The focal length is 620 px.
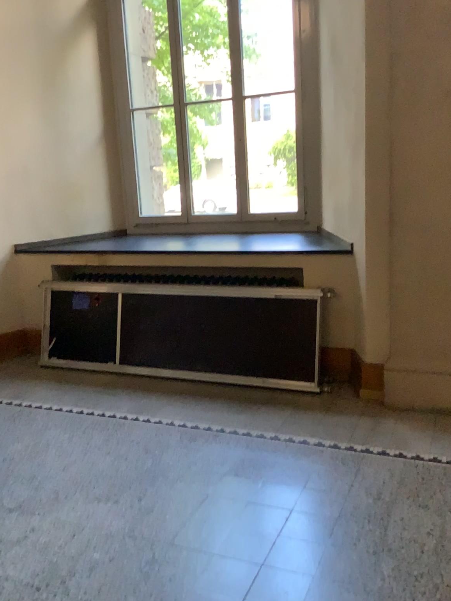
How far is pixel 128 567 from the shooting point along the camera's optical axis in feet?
7.83

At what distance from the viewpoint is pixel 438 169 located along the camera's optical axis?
336 centimetres

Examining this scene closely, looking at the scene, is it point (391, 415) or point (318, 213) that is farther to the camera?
point (318, 213)

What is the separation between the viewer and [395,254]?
3.63 m

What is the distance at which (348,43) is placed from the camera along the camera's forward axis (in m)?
3.66

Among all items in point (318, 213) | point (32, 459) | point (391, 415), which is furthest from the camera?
point (318, 213)

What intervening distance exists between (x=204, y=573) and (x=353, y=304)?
2226 millimetres

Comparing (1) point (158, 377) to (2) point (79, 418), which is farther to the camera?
(1) point (158, 377)

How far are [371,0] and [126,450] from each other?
279 centimetres

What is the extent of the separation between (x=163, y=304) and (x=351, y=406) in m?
1.52

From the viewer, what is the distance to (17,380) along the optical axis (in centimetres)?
460

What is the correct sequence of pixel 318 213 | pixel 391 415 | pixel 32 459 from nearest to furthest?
1. pixel 32 459
2. pixel 391 415
3. pixel 318 213

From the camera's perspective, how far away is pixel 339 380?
421cm

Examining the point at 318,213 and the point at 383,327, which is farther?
the point at 318,213

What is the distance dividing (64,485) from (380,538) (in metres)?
1.50

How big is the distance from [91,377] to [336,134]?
8.10ft

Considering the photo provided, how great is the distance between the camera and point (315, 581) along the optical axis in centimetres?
227

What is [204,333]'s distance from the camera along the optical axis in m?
4.39

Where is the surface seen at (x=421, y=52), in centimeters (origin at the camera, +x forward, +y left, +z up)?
(327, -103, 131)

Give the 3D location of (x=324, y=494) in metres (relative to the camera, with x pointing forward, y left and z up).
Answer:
(2.85, -0.45, -0.88)

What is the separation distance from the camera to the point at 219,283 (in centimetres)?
454

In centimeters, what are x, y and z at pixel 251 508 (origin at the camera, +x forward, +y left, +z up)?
(276, -11, -92)

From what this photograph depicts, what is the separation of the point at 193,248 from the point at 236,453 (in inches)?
70.5
